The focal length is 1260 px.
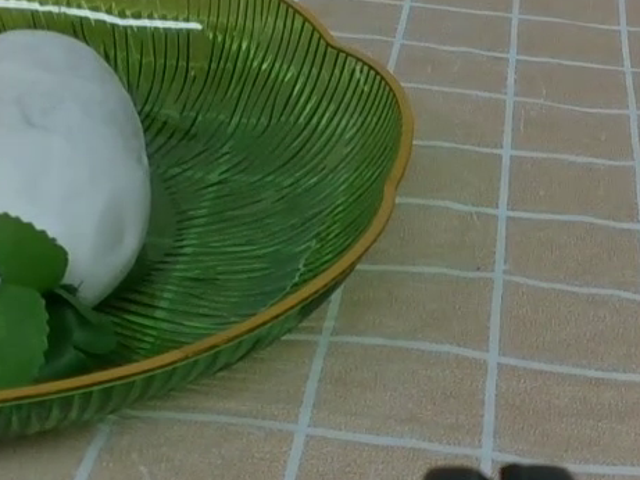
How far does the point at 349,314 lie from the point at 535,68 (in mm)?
181

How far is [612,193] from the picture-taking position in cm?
43.8

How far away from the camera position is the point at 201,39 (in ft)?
1.53

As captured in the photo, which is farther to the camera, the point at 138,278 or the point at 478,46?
the point at 478,46

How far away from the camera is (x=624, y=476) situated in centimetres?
32.8

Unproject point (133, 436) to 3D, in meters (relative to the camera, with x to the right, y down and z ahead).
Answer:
(-0.048, 0.051, 0.337)

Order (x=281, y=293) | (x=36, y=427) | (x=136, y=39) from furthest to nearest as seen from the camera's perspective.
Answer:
(x=136, y=39), (x=281, y=293), (x=36, y=427)

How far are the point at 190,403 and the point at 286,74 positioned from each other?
0.474 ft

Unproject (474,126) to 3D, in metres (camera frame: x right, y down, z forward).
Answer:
(0.058, -0.043, 0.472)

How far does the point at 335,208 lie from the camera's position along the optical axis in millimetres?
394

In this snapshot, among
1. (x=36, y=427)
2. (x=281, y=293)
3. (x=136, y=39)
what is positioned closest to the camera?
(x=36, y=427)

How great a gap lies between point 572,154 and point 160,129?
0.15 meters

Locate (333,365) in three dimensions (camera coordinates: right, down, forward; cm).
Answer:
(0.4, 3.6, 36.1)

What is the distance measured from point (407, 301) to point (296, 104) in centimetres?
9.1

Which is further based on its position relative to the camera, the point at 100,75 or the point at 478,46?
the point at 478,46

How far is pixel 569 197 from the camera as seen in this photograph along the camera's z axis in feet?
1.43

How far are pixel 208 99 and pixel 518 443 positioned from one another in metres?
0.18

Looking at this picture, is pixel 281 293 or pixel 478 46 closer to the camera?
pixel 281 293

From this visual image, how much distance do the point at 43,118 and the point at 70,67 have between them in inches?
1.36

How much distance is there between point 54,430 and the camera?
1.107 ft

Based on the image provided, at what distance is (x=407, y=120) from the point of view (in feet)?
1.30

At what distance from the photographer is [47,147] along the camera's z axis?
347 millimetres

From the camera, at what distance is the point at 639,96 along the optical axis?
497 mm
